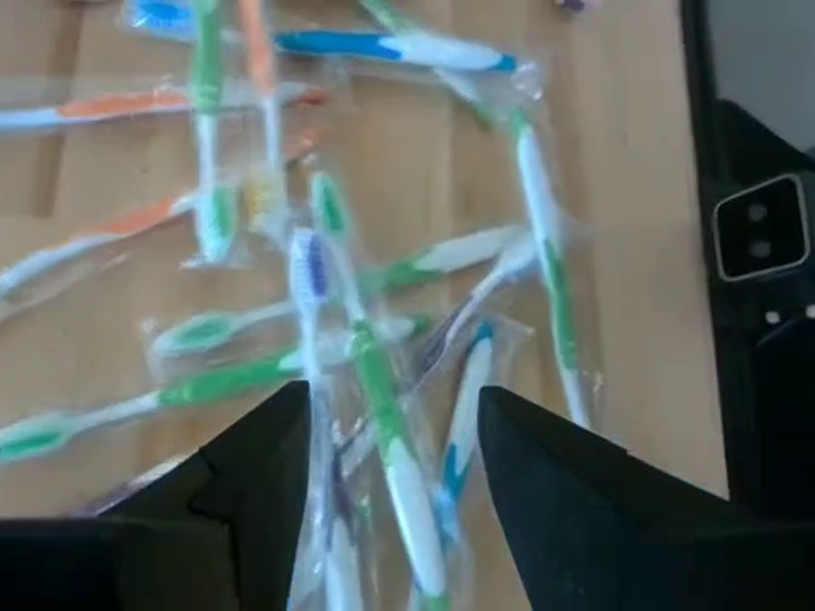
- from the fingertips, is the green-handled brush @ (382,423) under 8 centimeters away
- no
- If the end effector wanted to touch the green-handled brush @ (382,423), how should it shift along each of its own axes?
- 0.5 centimeters to the right, 7.0 centimeters down, 10.8 centimeters forward
